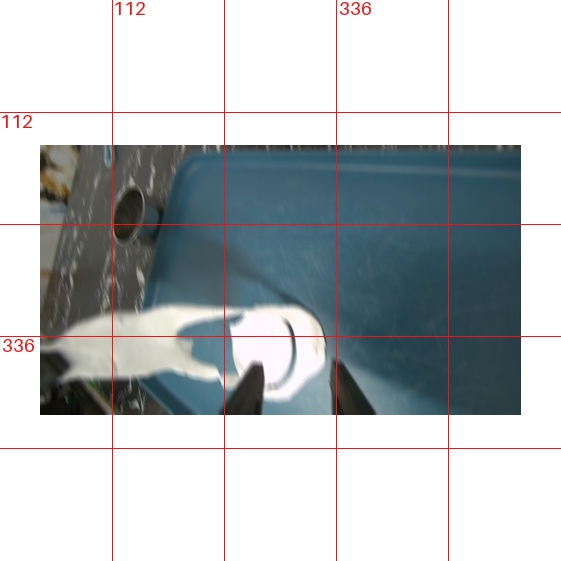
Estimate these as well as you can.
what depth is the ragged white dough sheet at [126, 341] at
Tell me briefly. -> I'd estimate 4.6 inches.
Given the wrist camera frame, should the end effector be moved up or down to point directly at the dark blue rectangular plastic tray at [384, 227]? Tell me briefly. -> The gripper should go up.
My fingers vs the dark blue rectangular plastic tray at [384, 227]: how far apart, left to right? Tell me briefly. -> 2.6 inches right, approximately.
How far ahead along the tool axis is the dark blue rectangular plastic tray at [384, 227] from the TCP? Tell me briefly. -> 3.0 inches along the approach axis.
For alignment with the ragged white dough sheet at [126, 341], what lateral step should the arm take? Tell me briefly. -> Approximately 4.2 inches left.
